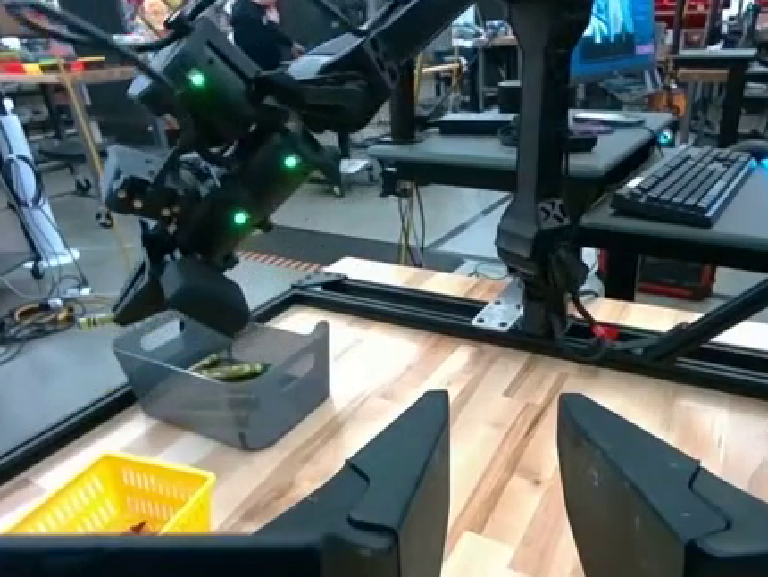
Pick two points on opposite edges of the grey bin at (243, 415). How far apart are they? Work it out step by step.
Physical size ~ 20.1 cm
Edges: (127, 378), (329, 388)
Size in the image = sqrt((329 - 127)**2 + (388 - 378)**2) = 202 px
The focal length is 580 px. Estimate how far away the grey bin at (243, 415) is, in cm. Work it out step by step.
Depth = focal length * physical size / size in the image = 580 * 20.1 / 202 = 57.7 cm
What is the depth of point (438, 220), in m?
3.78
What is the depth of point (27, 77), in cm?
332.2
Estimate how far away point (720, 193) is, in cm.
96.4
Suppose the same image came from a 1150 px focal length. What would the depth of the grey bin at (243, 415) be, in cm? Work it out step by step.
Depth = focal length * physical size / size in the image = 1150 * 20.1 / 202 = 114.4 cm
